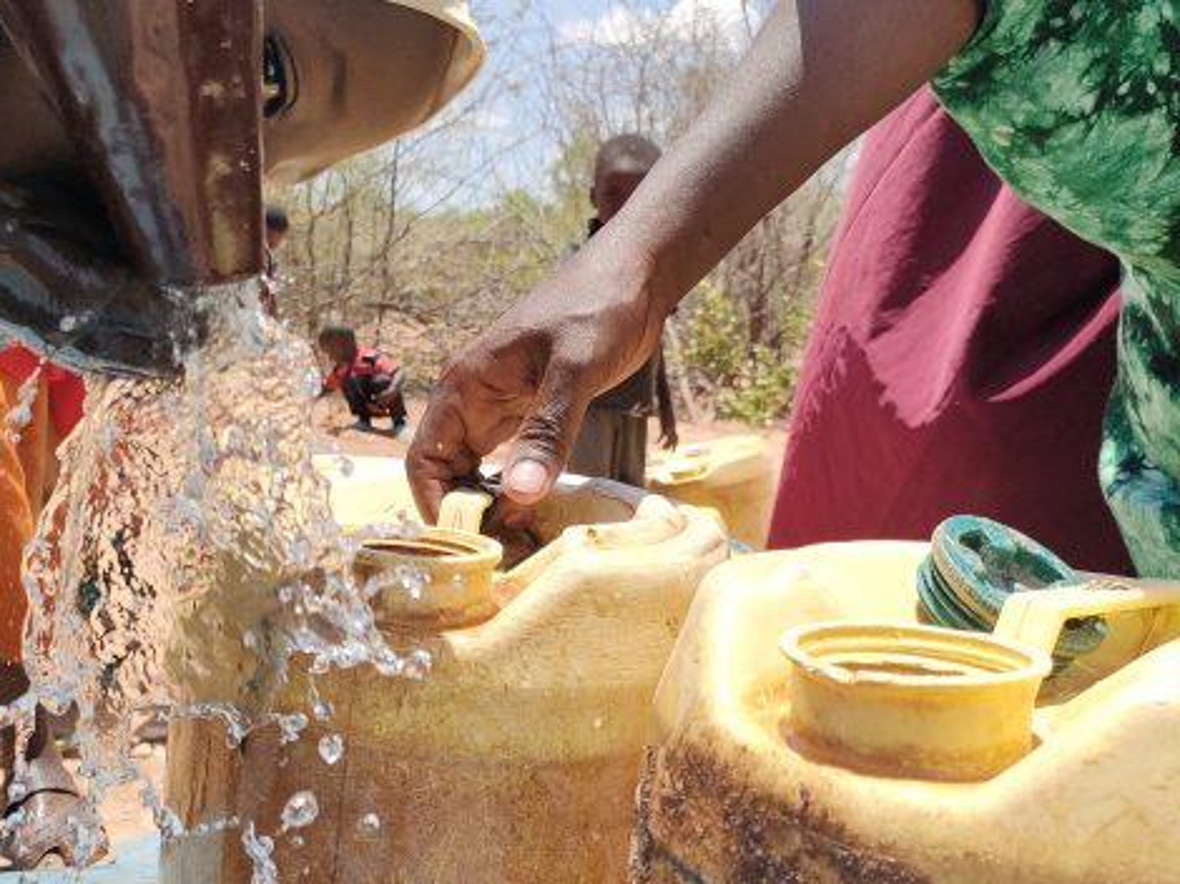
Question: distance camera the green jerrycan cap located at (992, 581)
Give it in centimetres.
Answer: about 78.6 cm

